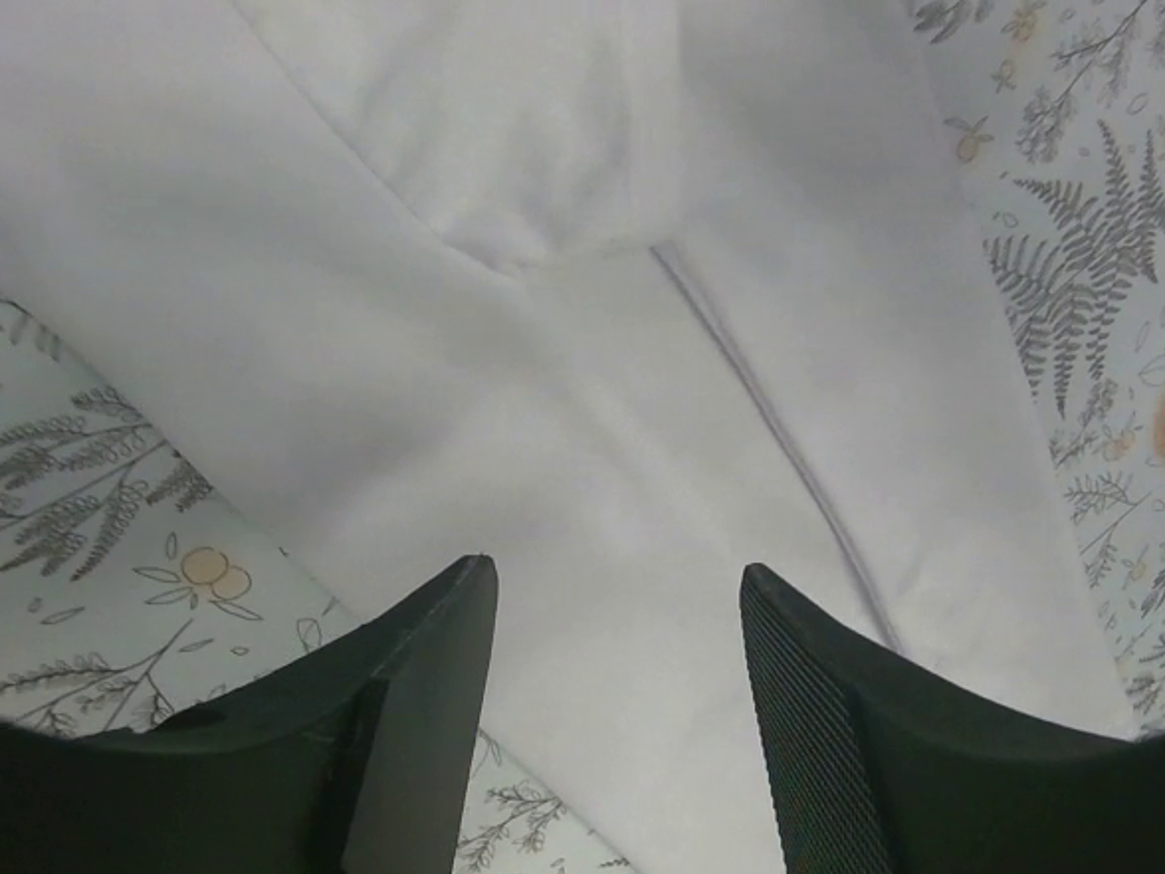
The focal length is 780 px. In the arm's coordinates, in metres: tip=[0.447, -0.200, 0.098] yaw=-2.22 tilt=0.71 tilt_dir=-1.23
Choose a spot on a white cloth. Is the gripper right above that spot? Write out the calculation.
White cloth: at (407, 407)
Spot straight below the gripper: (490, 467)
Offset right in the image ≈ -0.022 m
Offset up in the image ≈ 0.019 m
Image right, in the arm's axes = (cos(yaw), sin(yaw)) = (cos(-2.22), sin(-2.22)) = (-0.605, -0.797)
Image up, in the arm's axes = (-sin(yaw), cos(yaw)) = (0.797, -0.605)
Move = offset right * image right + offset up * image up = -0.022 * (-0.605, -0.797) + 0.019 * (0.797, -0.605) = (0.028, 0.006) m
Goal = tip + move = (0.447, -0.200) + (0.028, 0.006) = (0.475, -0.194) m
Distance to move = sqrt(0.028^2 + 0.006^2) = 0.029 m
Lined up (within 0.02 m)? 0.029 >= 0.02, so no
